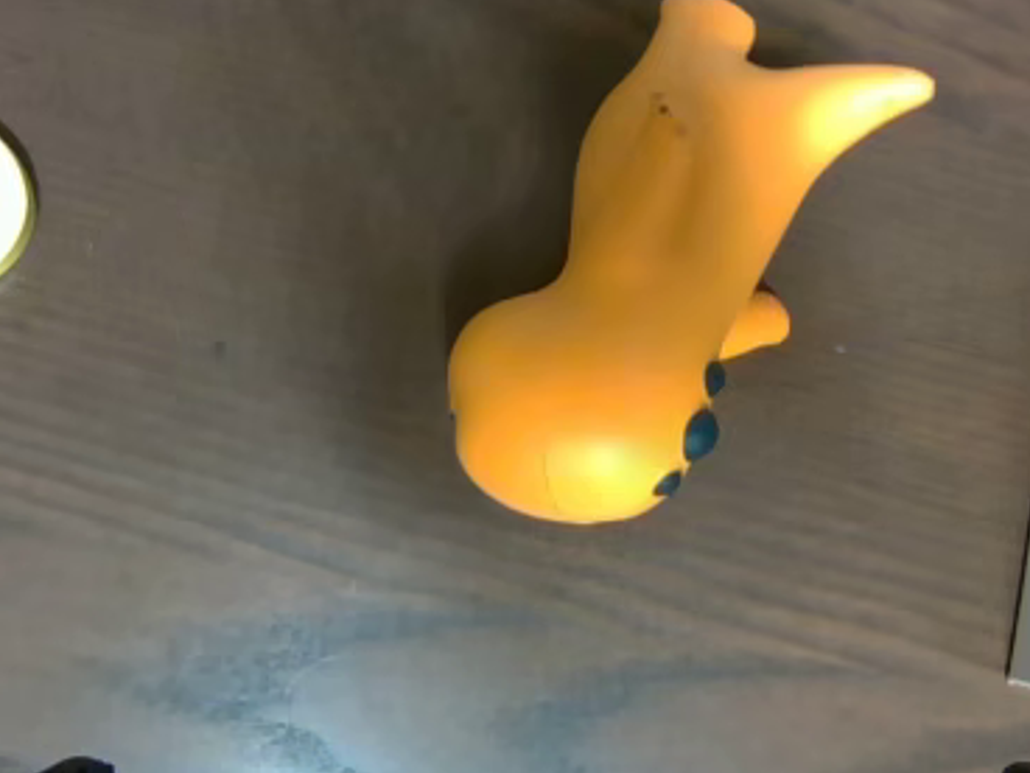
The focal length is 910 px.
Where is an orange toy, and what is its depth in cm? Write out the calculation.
Location: (586, 359)
Opposite edges: (518, 509), (784, 71)
Apparent size = √((784 - 518)² + (509 - 71)²) = 512 px
Real size ≈ 12.8 cm
Distance = focal length · real size / apparent size = 910 · 12.8 / 512 = 22.8 cm
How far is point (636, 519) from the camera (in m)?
0.278
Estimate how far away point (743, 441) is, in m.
0.283
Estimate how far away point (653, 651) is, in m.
0.278
